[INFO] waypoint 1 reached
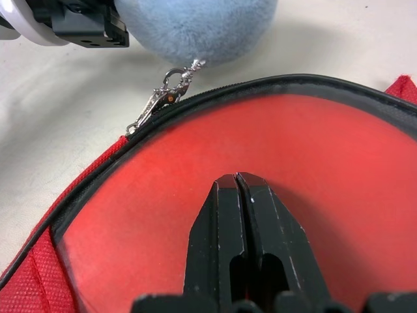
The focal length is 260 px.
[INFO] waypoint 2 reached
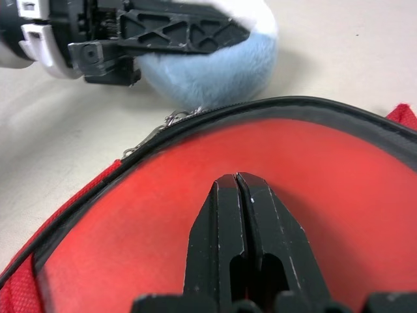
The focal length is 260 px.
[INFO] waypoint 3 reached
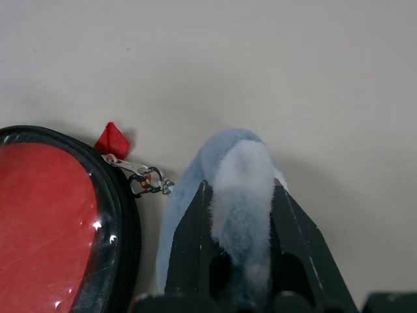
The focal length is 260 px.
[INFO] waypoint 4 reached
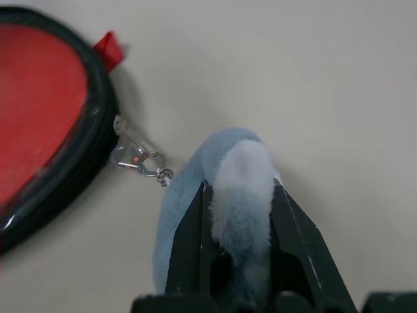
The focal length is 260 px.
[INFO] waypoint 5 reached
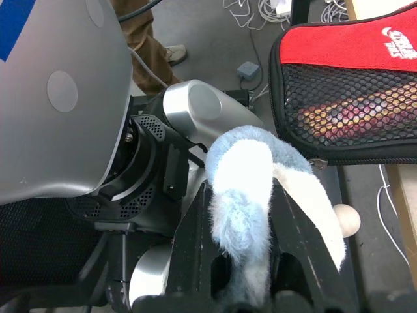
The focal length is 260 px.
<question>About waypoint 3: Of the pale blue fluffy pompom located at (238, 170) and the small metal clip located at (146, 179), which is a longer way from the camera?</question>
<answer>the small metal clip</answer>
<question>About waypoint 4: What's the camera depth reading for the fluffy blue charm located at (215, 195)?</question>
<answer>7.1 cm</answer>
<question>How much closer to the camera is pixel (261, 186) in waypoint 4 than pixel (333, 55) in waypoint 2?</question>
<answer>11.2 cm</answer>
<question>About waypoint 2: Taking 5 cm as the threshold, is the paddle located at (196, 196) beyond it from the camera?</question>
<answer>yes</answer>
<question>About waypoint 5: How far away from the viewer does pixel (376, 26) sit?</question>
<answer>21.1 cm</answer>
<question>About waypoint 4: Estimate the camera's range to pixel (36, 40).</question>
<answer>18.0 cm</answer>
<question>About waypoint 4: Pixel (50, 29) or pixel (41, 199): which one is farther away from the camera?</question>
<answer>pixel (50, 29)</answer>
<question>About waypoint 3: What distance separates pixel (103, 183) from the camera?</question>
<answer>14.5 cm</answer>
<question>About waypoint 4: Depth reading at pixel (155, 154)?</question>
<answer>16.4 cm</answer>
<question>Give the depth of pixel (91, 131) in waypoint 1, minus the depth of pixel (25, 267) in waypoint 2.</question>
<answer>6.7 cm</answer>
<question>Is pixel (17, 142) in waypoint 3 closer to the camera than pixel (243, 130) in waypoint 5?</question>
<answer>no</answer>
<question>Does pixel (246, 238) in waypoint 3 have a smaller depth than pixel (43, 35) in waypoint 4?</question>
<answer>yes</answer>
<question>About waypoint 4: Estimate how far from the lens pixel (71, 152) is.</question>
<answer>14.4 cm</answer>
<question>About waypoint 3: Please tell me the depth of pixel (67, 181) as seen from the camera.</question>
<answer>15.8 cm</answer>
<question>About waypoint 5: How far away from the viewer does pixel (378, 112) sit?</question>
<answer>16.8 cm</answer>
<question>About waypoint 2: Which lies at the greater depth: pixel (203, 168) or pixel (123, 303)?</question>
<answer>pixel (203, 168)</answer>
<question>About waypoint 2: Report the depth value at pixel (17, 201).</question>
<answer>15.7 cm</answer>
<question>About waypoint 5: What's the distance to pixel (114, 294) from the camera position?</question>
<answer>27.8 cm</answer>
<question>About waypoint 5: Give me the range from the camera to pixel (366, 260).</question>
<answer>78.2 cm</answer>
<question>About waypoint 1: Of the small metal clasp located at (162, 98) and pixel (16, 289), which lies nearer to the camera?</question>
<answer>pixel (16, 289)</answer>
